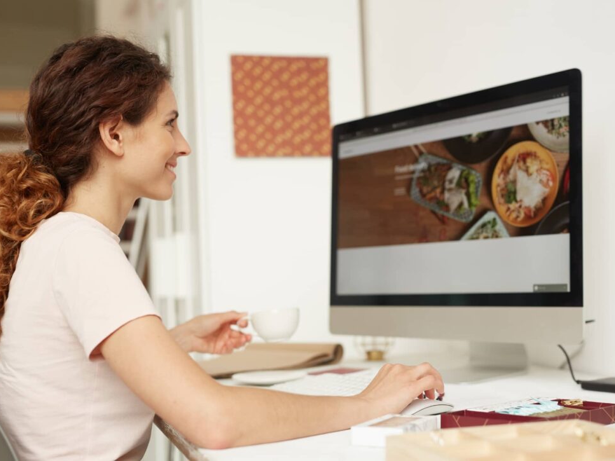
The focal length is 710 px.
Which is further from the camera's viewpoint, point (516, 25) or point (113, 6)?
point (113, 6)

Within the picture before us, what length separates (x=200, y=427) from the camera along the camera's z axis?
810 mm

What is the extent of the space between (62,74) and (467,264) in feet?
2.42

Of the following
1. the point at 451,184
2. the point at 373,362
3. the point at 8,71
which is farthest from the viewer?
the point at 8,71

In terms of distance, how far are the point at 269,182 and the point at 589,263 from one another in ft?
3.25

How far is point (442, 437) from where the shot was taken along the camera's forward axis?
637mm

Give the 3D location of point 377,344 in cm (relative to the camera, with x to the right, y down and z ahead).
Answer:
(17, 28, 172)

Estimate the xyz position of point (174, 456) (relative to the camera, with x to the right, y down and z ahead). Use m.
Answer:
(-0.42, 0.71, 2.24)

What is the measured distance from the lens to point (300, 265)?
2061 millimetres

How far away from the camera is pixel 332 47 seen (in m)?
2.13

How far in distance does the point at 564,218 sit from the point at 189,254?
1.37m

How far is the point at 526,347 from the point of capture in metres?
1.50

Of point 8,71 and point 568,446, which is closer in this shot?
point 568,446

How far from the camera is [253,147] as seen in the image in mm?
2051

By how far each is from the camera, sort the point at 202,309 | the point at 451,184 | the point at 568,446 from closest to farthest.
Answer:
the point at 568,446
the point at 451,184
the point at 202,309

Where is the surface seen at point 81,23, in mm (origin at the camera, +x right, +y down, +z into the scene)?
(-2374, -2167, 7491)

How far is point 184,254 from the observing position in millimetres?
2330

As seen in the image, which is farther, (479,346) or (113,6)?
(113,6)

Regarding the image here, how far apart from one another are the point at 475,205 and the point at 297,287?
875 mm

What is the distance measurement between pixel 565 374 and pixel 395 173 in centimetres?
49

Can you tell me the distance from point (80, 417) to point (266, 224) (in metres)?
1.16

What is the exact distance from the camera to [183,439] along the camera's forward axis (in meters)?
0.90

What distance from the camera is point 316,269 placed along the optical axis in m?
2.07
